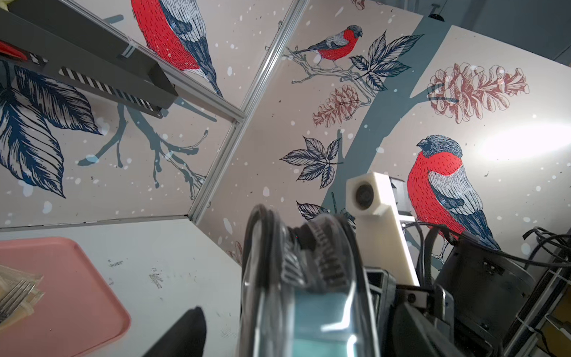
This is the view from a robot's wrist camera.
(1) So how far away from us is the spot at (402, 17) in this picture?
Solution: 75.1 cm.
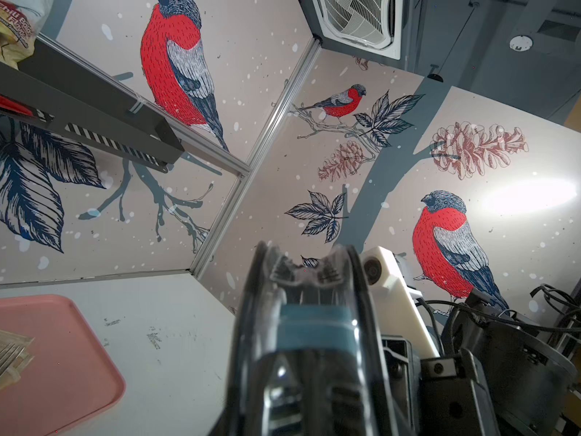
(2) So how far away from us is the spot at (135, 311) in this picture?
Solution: 62.3 cm.
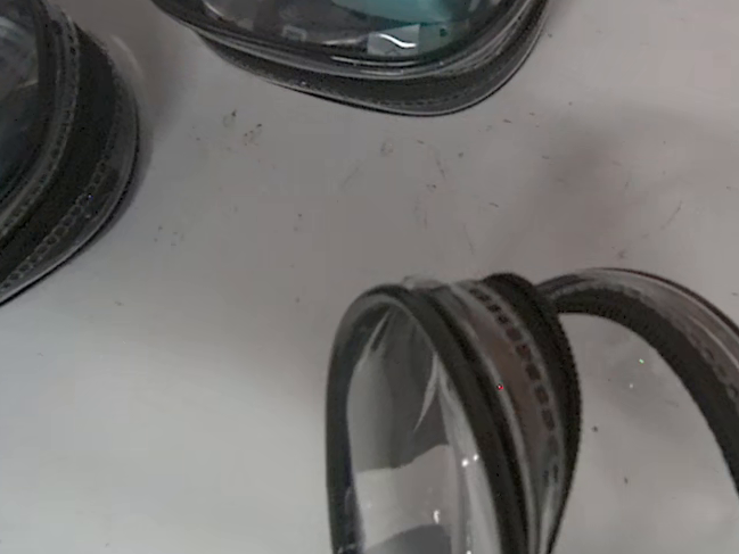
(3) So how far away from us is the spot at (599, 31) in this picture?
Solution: 18.7 cm.
